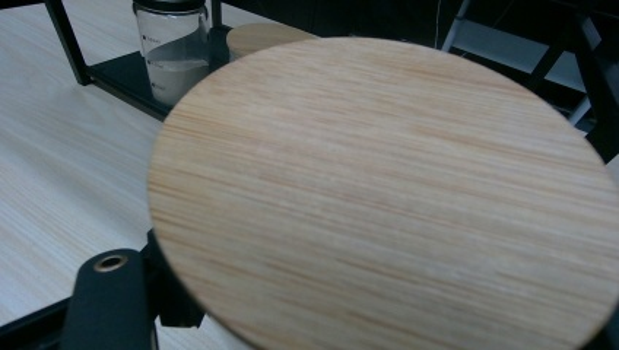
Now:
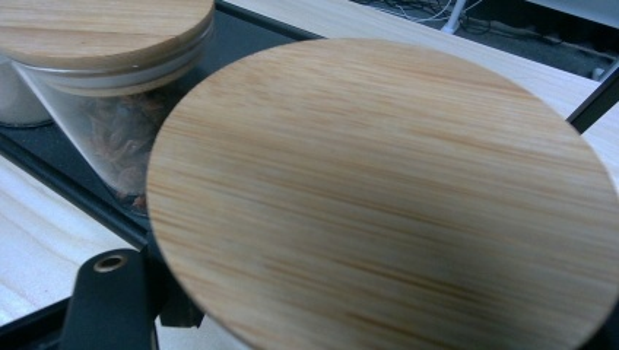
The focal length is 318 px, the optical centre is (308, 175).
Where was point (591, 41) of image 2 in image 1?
[552, 98]
